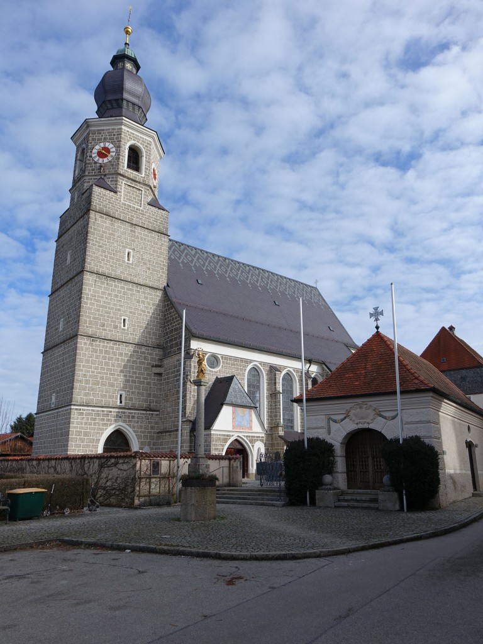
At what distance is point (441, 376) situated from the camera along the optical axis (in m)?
22.1

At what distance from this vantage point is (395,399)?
1555 cm

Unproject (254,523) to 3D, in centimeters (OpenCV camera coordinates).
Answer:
(29, 449, 1168)

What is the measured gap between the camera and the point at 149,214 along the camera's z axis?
29078 millimetres

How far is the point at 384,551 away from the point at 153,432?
19186 mm

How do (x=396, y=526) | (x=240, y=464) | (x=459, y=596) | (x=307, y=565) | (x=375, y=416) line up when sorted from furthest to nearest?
(x=240, y=464) > (x=375, y=416) > (x=396, y=526) > (x=307, y=565) > (x=459, y=596)

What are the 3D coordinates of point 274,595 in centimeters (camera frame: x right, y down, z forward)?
(36, 301, 579)

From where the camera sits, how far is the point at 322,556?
8203mm

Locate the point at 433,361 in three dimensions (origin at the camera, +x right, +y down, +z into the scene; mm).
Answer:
(15223, 3175, 41719)

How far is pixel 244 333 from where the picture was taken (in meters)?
29.8

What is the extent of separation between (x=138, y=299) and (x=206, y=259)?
27.0ft

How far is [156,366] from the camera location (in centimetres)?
2723

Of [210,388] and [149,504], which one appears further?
[210,388]

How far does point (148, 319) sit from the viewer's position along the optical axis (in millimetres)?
27625

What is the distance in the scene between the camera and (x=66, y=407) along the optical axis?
24.1 m

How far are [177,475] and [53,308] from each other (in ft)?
46.9

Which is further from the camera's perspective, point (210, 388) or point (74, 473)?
point (210, 388)

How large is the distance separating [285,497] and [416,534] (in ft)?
23.5

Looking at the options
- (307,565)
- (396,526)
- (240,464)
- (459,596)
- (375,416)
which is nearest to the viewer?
(459,596)

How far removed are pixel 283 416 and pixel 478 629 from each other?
25.4 m

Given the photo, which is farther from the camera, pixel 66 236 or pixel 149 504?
pixel 66 236

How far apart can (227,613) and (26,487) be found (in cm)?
1017

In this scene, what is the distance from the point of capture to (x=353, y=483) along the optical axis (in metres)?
16.1
